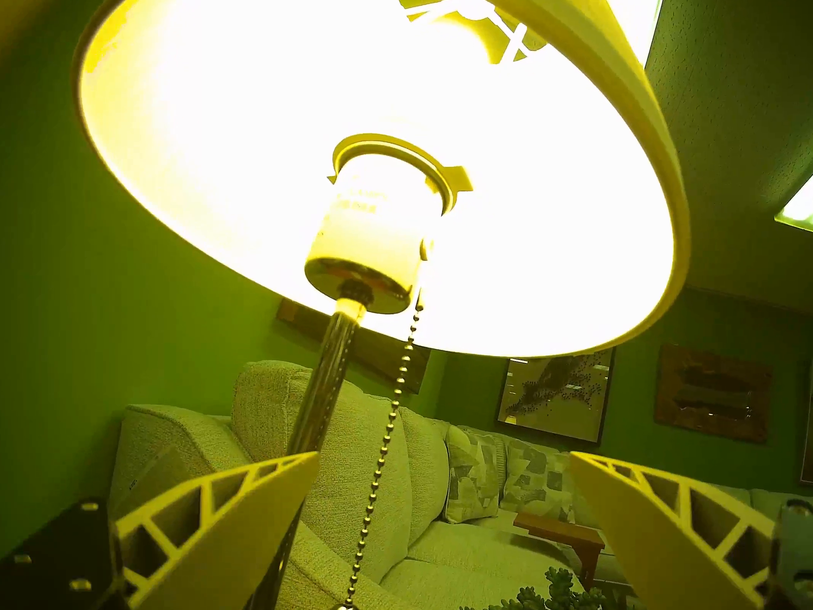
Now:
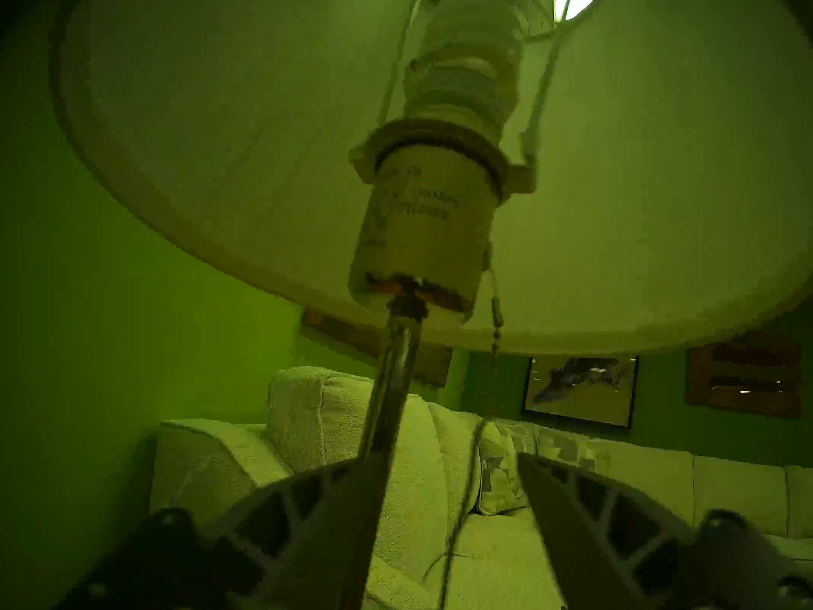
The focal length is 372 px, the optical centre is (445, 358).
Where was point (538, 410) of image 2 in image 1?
[511, 422]
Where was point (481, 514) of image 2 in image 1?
[446, 521]
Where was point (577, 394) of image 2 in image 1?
[549, 408]
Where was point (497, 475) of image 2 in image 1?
[464, 483]
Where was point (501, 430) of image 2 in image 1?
[472, 439]
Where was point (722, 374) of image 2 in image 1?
[691, 396]
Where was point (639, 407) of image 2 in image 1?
[608, 424]
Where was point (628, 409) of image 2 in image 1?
[598, 425]
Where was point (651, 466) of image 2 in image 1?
hidden
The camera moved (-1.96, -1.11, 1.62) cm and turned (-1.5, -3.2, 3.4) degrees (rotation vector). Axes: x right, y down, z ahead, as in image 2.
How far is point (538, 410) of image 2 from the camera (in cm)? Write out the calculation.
Same point in image 1: (511, 422)
Lens distortion: small
With the camera's turn undone = (511, 422) rotated by (1.5, 3.2, -3.4) degrees = (536, 408)
Shift in x = 536 - 538 = -2 px, too small to triangulate
Depth by eye ≈ 269.4 cm
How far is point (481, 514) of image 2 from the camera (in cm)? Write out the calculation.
Same point in image 1: (446, 521)
Lens distortion: small
With the camera's turn undone = (446, 521) rotated by (1.5, 3.2, -3.4) degrees = (476, 509)
Shift in x = 476 - 481 = -5 px, too small to triangulate
Depth by eye ≈ 162.7 cm
